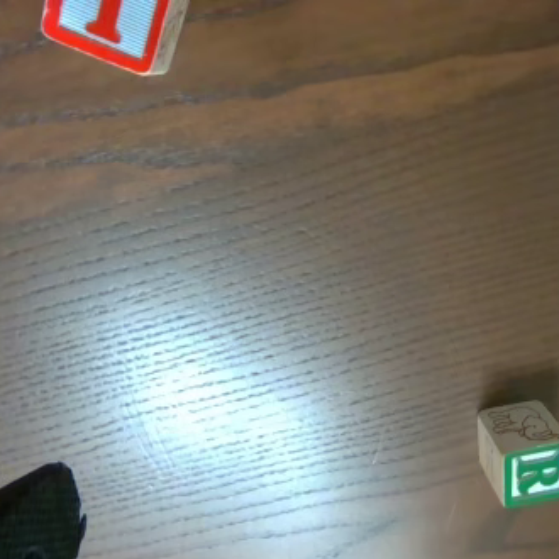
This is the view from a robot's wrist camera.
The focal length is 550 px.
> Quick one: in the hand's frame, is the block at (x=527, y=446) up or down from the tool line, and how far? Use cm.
7.5cm down.
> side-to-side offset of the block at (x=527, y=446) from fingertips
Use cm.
7.8cm to the right.
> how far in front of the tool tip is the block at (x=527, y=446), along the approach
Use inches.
4.2in.
